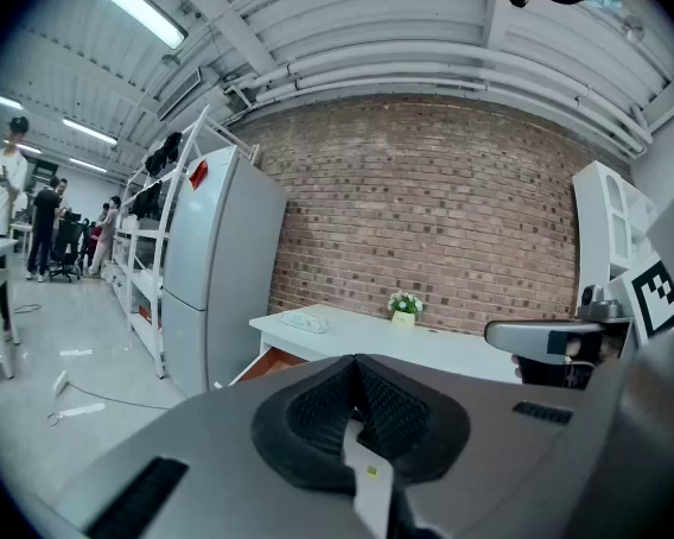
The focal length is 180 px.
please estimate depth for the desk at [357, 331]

I'd estimate 75.5 cm.

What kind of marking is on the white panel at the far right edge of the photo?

A black and white square-patterned marker

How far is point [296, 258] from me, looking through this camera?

Around 127.0 cm.

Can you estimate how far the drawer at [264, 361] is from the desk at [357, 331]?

It comes to 41.9 cm.

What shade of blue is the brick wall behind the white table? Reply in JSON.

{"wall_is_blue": false, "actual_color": "reddish brown"}

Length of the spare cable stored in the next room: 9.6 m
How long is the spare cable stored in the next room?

9.6 m

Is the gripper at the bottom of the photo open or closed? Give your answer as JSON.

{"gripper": "closed"}

